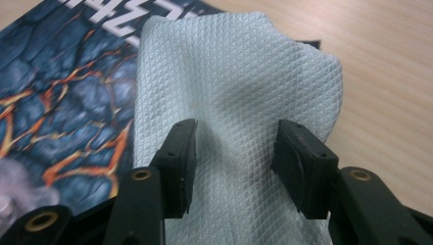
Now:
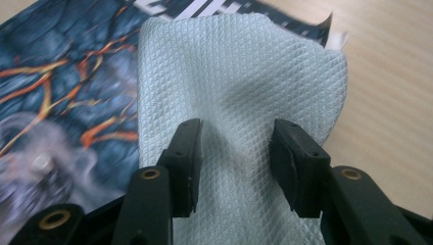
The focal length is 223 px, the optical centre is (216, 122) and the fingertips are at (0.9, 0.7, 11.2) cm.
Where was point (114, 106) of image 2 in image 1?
[79, 139]
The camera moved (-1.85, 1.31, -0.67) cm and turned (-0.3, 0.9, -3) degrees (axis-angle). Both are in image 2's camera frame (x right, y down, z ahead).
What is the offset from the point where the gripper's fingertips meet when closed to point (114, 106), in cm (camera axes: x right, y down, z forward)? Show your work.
In image 1: (79, 139)
Lens distortion: small
Without the rotation = (79, 139) rotated by (0.3, -0.9, 3) degrees = (73, 131)
Parallax in x = 73 − 114 = -41 px
Pixels from centre = 73 − 216 = -143 px
Depth = (focal length × move right − pixels from centre × move ahead) ÷ parallax = (223 × (-1.85) − (-143) × (-0.67)) ÷ (-41) = (-412.55 − 95.81) ÷ (-41) = -508.36 ÷ (-41) = 12.4 cm
Right of the camera = (x − centre x) × depth ÷ focal length = (114 − 216) × 12.4 ÷ 223 = -5.7 cm
Down from the camera = (y − centre y) × depth ÷ focal length = (106 − 122) × 12.4 ÷ 223 = -0.9 cm
Offset = (right, down, depth) − fingertips = (-5.7, -0.9, 12.4) − (0.9, 0.7, 11.2) = (-6.6, -1.6, 1.2) cm
If I closed now, would that point be between the fingertips? no
